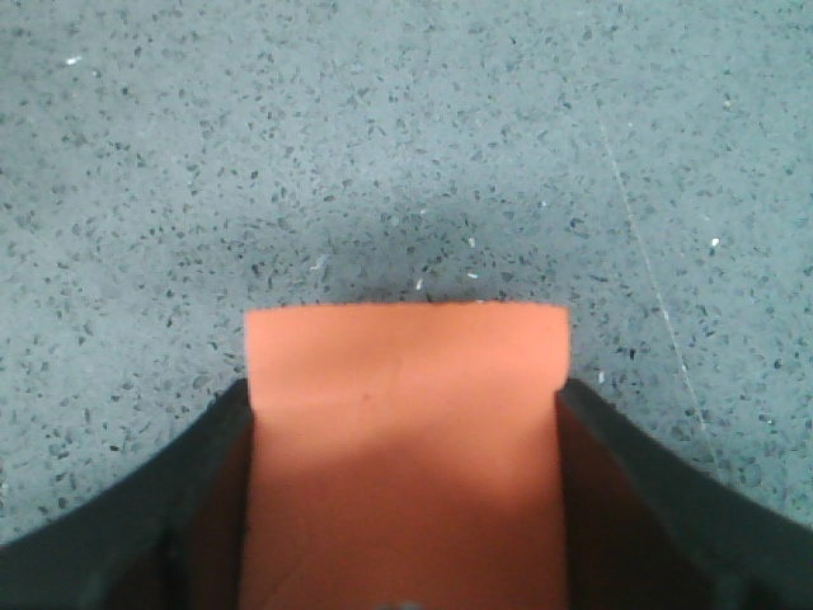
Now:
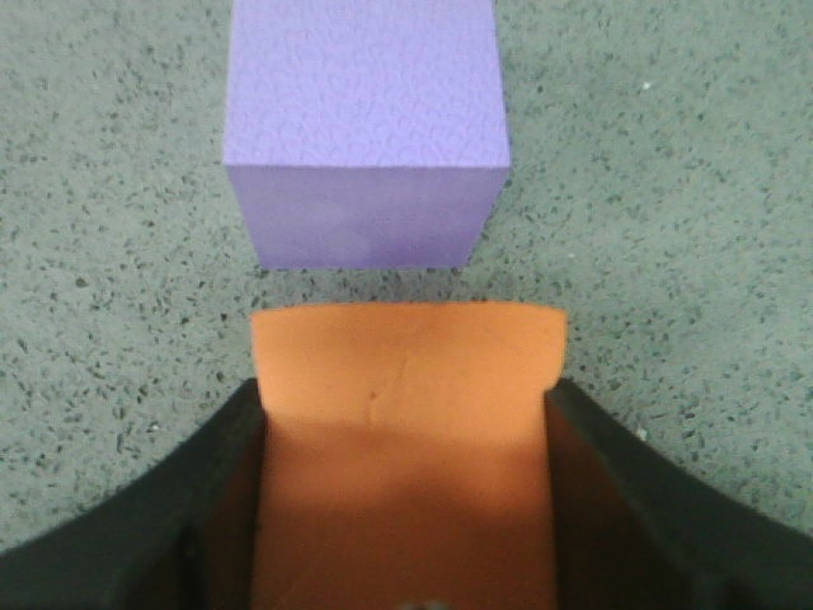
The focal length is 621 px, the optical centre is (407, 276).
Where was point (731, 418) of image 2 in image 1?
[115, 448]
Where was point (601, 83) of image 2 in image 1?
[5, 67]
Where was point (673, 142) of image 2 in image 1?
[89, 127]
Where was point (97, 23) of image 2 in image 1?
out of view
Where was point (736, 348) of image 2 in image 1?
[134, 362]
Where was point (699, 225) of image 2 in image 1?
[109, 222]
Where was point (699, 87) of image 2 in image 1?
[130, 54]
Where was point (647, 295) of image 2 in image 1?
[30, 318]
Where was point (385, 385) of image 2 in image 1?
moved
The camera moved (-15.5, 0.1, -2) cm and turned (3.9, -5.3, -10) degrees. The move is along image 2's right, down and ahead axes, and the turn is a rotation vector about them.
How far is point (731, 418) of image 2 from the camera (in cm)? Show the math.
Match in image 1: (115, 448)
Lens distortion: small
With the camera's turn undone = (115, 448) rotated by (-3.9, 5.3, 10) degrees = (150, 439)
Disparity in x = 150 - 731 = -581 px
Pixels from centre = 150 - 407 = -257 px
Depth = (focal length × move right - pixels from centre × move ahead) / disparity = (621 × (-15.5) - (-257) × (-2)) / (-581) = (-9625.5 - 514) / (-581) = -10139.5 / (-581) = 17.5 cm
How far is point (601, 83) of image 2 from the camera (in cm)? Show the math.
Match in image 1: (5, 67)
Lens distortion: small
With the camera's turn undone = (5, 67) rotated by (-3.9, 5.3, 10) degrees = (125, 65)
Disparity in x = 125 - 601 = -476 px
Pixels from centre = 125 - 407 = -282 px
Depth = (focal length × move right - pixels from centre × move ahead) / disparity = (621 × (-15.5) - (-282) × (-2)) / (-476) = (-9625.5 - 564) / (-476) = -10189.5 / (-476) = 21.4 cm
